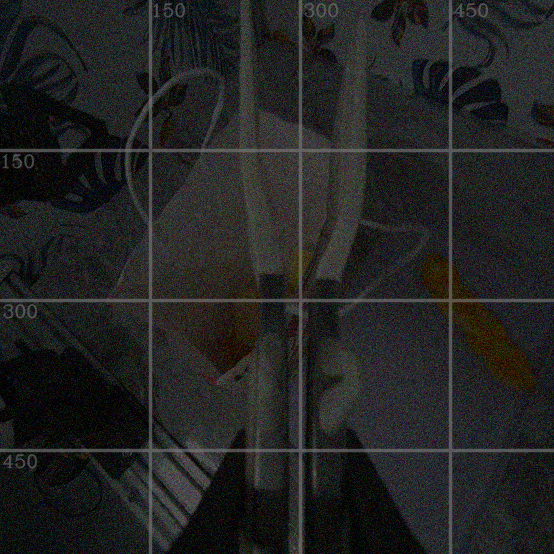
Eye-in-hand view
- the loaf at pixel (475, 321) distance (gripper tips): 40.7 cm
